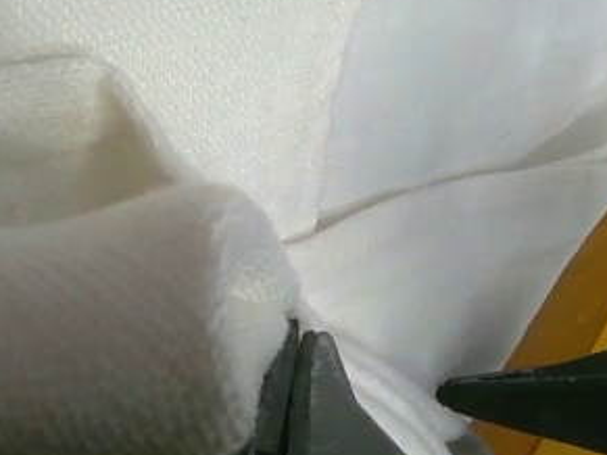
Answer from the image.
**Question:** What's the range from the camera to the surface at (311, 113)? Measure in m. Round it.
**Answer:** Around 0.14 meters

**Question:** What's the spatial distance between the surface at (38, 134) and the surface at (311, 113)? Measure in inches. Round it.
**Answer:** Around 2 inches

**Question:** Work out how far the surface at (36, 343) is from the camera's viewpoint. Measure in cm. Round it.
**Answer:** Around 7 centimeters

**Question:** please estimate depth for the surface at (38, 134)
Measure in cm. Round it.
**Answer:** Around 10 centimeters

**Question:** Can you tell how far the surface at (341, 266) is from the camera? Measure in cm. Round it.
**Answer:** Around 17 centimeters

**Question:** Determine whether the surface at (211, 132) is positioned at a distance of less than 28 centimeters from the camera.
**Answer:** Yes

